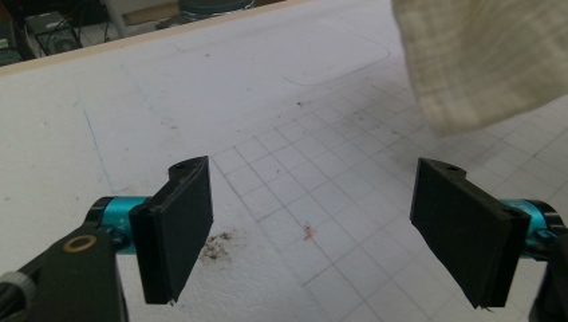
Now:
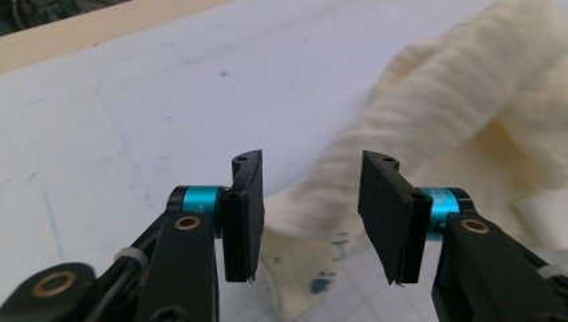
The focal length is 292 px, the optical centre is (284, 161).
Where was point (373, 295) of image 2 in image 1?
[297, 142]
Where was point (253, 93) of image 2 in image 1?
[227, 62]
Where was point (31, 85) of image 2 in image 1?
[77, 66]
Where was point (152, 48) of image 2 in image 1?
[159, 47]
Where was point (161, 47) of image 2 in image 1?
[166, 46]
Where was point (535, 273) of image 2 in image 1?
on the gripper
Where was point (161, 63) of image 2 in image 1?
[165, 53]
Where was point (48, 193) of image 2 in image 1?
[86, 110]
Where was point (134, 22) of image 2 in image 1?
[148, 36]
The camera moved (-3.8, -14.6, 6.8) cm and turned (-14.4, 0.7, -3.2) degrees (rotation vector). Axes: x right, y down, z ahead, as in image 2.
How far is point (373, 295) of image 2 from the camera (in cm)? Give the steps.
Match in image 1: (297, 142)
Lens distortion: small
Without the rotation = (297, 142) rotated by (14.4, -0.7, 3.2) degrees = (297, 66)
Disparity in y = 66 - 295 = -229 px
Pixels from centre = 66 - 161 = -95 px
Depth = (focal length * move down - pixels from centre * move ahead) / disparity = (292 * (-14.6) - (-95) * 6.8) / (-229) = (-4263.2 - (-646)) / (-229) = -3617.2 / (-229) = 15.8 cm
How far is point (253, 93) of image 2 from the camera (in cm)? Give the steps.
Match in image 1: (227, 62)
Lens distortion: small
Without the rotation = (227, 62) rotated by (14.4, -0.7, 3.2) degrees = (224, -34)
Disparity in y = -34 - 93 = -127 px
Pixels from centre = -34 - 161 = -195 px
Depth = (focal length * move down - pixels from centre * move ahead) / disparity = (292 * (-14.6) - (-195) * 6.8) / (-127) = (-4263.2 - (-1326)) / (-127) = -2937.2 / (-127) = 23.1 cm
